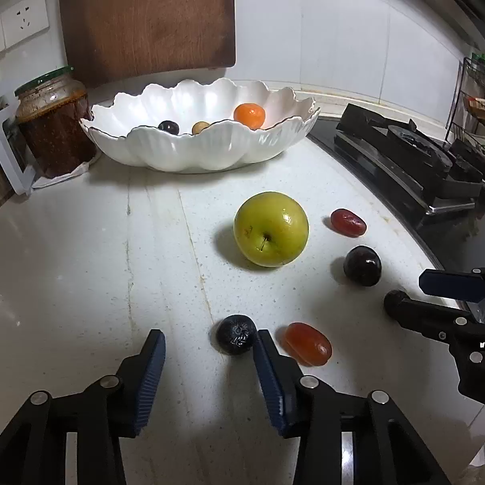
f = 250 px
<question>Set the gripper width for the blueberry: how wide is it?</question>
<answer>2.2 cm</answer>
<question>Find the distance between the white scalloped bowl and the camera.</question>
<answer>18.0 cm</answer>
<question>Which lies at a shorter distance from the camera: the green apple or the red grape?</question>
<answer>The green apple</answer>
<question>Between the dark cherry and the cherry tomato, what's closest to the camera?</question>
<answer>The cherry tomato</answer>
